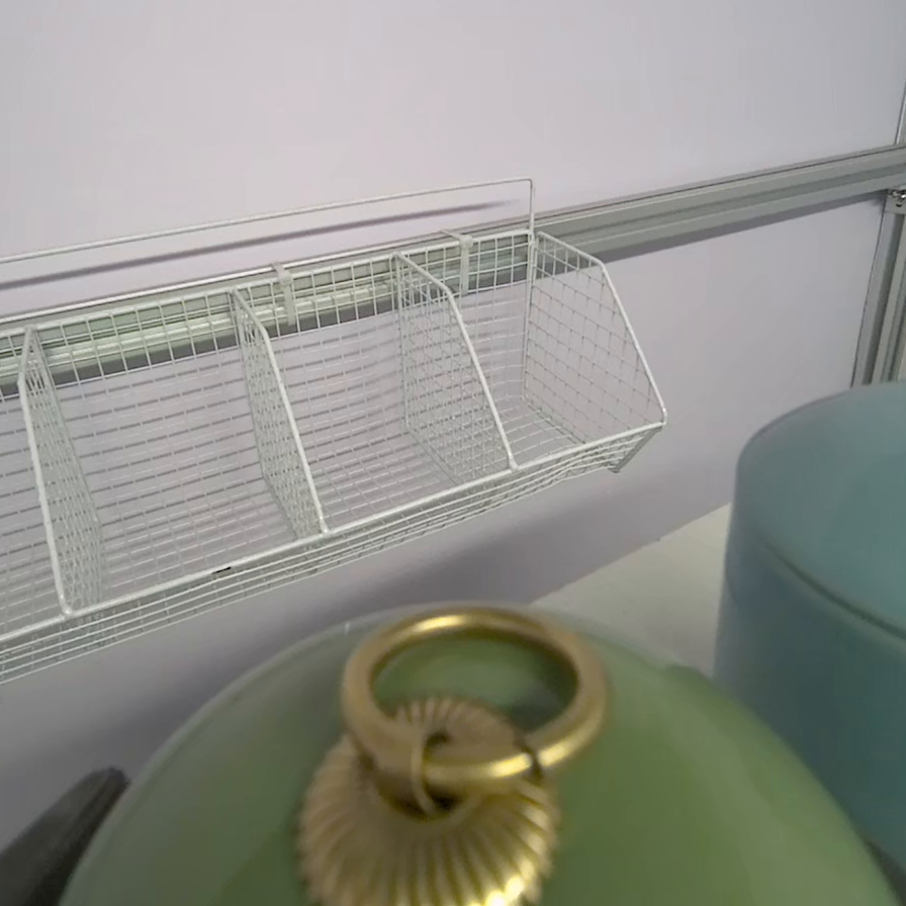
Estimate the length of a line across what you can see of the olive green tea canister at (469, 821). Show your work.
Real span ≈ 7.8 cm
Opposite edges: (106, 821), (846, 821)
Apparent span = 846 - 106 = 740 px
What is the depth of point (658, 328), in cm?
60.4
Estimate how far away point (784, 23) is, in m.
0.55
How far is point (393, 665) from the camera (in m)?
0.07
